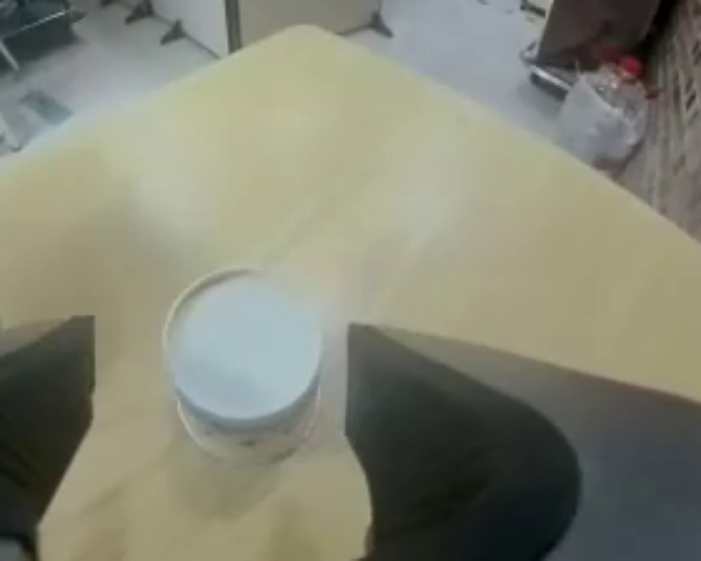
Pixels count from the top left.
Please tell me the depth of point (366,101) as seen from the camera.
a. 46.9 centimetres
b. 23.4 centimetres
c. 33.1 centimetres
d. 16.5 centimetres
c.
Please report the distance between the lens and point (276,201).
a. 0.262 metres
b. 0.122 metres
a.
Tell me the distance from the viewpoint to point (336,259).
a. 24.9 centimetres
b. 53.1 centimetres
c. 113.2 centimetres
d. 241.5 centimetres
a.
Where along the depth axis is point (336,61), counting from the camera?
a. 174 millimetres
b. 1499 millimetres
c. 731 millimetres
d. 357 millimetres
d.
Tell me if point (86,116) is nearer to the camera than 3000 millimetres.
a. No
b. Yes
b.
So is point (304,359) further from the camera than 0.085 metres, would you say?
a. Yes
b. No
a.
